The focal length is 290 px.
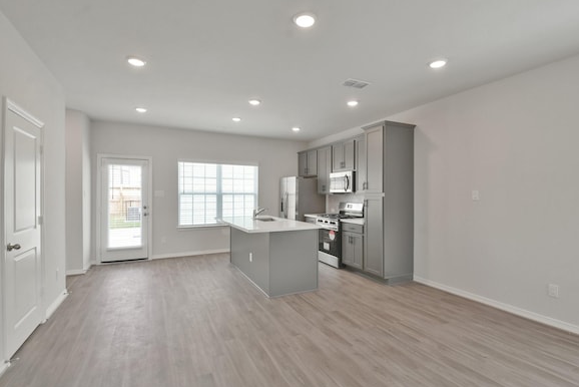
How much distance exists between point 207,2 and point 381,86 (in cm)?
231

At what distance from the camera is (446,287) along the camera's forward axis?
13.1 feet

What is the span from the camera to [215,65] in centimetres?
309

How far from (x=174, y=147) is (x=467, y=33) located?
17.5ft

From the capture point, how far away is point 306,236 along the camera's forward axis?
400 centimetres

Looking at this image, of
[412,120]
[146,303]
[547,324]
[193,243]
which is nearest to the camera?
[547,324]

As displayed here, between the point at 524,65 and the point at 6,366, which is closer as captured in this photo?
the point at 6,366

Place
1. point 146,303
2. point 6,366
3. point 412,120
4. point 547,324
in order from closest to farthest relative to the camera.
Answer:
point 6,366
point 547,324
point 146,303
point 412,120

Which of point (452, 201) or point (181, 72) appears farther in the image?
point (452, 201)

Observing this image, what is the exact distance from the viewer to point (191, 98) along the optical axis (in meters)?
4.16

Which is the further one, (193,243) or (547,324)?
(193,243)

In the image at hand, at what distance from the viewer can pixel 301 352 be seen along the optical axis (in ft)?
8.02

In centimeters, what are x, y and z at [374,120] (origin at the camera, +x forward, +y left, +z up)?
(535, -156, 134)

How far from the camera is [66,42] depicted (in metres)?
2.67

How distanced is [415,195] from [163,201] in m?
4.75

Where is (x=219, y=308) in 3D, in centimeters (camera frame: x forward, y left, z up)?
(341, 81, -134)

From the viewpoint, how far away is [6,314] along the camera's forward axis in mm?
2276

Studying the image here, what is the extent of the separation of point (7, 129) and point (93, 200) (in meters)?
3.52

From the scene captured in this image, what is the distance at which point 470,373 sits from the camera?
2.12 m

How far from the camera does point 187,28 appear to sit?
2395 millimetres

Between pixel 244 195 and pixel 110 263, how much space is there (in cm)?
293

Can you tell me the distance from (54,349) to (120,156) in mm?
3878

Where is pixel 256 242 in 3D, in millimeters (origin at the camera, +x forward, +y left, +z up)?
(4155, 460, -694)
